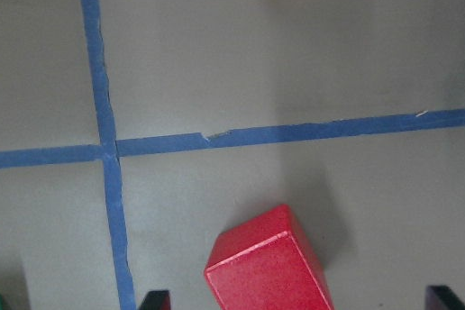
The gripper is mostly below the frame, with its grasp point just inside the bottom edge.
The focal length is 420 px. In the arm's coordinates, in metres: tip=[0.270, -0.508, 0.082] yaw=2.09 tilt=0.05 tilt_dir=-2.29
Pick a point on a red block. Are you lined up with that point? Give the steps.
Red block: pixel (263, 272)
Where the gripper would land: (290, 259)
Gap right in the picture ~ -0.013 m
Gap up in the picture ~ -0.006 m
Picture right, in the arm's axes = (cos(yaw), sin(yaw)) = (cos(2.09), sin(2.09)) = (-0.496, 0.868)
Picture up, in the arm's axes = (-sin(yaw), cos(yaw)) = (-0.868, -0.496)
Move = gap right * picture right + gap up * picture up = -0.013 * (-0.496, 0.868) + (-0.006) * (-0.868, -0.496) = (0.012, -0.008) m
Goal = tip + move = (0.270, -0.508) + (0.012, -0.008) = (0.282, -0.516) m
Length of the move = sqrt(0.012**2 + (-0.008)**2) = 0.014 m
Lined up (within 0.02 m)? 0.014 < 0.02, so yes
